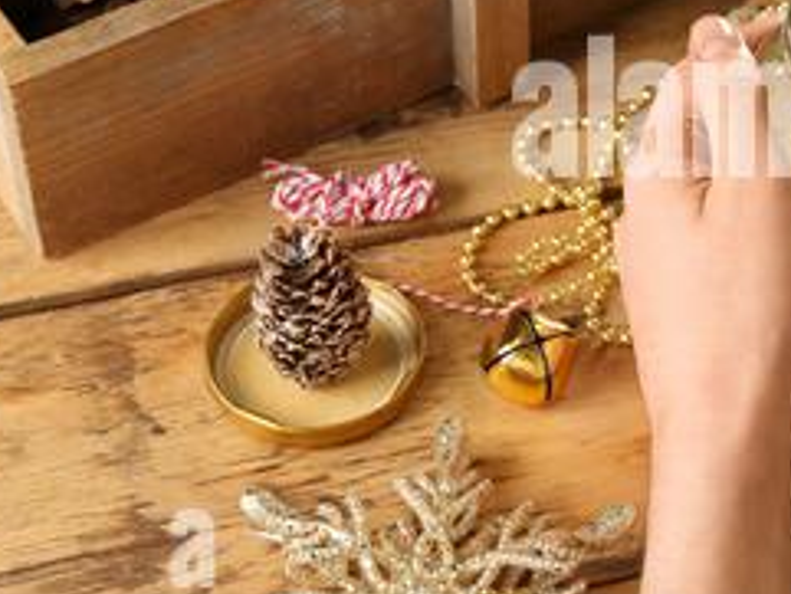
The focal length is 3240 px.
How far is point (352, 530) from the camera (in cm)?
101.5
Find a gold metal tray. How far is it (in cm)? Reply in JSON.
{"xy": [316, 405], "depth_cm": 105.5}
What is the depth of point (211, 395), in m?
1.056
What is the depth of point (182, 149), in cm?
110.5
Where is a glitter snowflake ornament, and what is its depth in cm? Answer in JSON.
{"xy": [431, 552], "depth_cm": 101.0}
